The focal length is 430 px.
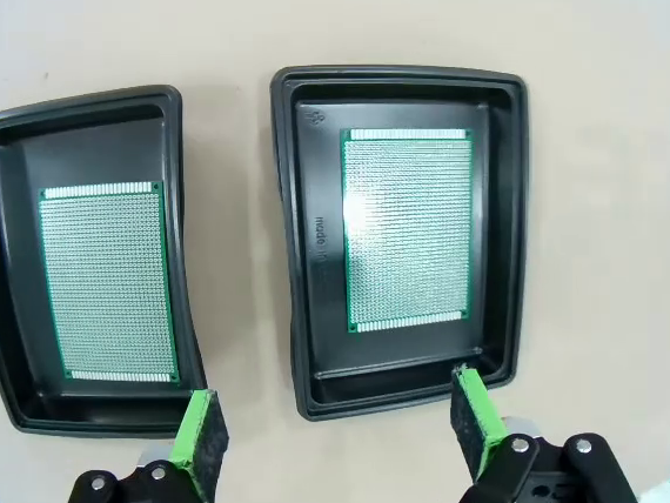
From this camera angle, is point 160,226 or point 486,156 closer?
point 160,226

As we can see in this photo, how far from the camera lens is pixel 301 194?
220 millimetres

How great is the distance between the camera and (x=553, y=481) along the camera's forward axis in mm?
84

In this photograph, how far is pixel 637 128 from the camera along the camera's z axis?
25.8cm

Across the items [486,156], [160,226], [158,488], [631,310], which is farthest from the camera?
[631,310]

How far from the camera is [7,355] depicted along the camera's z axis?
196 mm

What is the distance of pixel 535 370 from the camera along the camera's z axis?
0.935ft

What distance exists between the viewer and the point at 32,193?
19.9 cm

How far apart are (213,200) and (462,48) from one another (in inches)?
6.61

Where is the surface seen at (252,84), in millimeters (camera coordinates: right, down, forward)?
(-44, -89, 211)

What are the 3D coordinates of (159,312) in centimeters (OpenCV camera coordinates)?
(-10.0, 3.4, 22.6)

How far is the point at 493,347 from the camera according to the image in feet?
0.837

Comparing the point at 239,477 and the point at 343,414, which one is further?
the point at 239,477

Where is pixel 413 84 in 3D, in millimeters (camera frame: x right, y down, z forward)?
(39, -85, 202)

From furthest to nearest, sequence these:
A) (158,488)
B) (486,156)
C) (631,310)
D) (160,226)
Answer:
(631,310) → (486,156) → (160,226) → (158,488)

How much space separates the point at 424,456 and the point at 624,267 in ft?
0.702

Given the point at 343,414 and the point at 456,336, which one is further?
the point at 456,336

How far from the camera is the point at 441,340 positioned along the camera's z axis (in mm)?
263

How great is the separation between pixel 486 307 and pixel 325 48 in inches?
7.28

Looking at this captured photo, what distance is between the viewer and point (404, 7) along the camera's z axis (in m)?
0.215

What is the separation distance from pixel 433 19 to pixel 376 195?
111 mm

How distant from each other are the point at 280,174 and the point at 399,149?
0.241ft

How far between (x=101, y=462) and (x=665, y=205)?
478mm
